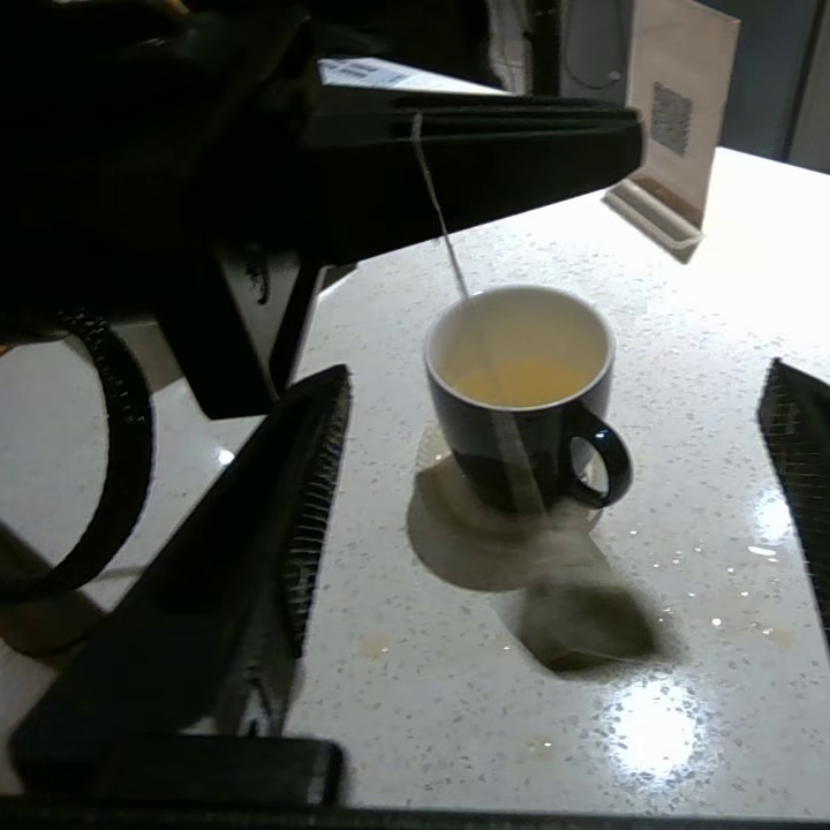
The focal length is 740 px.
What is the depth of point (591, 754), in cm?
31.9
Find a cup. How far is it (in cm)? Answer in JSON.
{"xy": [520, 344], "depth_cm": 37.9}
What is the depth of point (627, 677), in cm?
33.9
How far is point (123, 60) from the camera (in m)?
0.130
